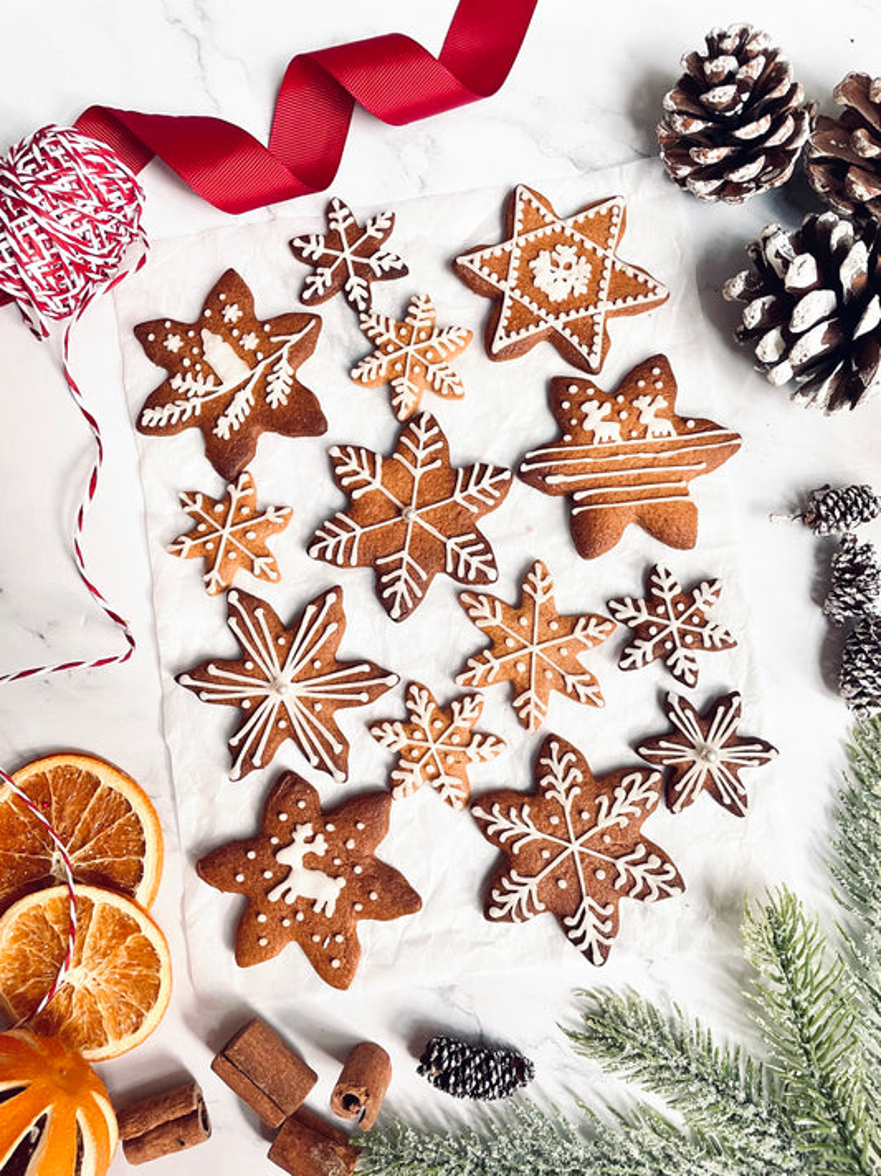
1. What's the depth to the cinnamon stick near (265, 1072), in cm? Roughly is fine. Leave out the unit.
53
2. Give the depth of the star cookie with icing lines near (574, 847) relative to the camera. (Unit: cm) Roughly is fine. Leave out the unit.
54
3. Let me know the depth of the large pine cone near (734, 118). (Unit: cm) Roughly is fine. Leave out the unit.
53
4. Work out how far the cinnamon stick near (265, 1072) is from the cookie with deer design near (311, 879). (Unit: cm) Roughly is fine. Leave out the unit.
8
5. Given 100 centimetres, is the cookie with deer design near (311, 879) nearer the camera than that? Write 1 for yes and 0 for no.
1
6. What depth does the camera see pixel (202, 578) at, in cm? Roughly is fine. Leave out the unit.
55
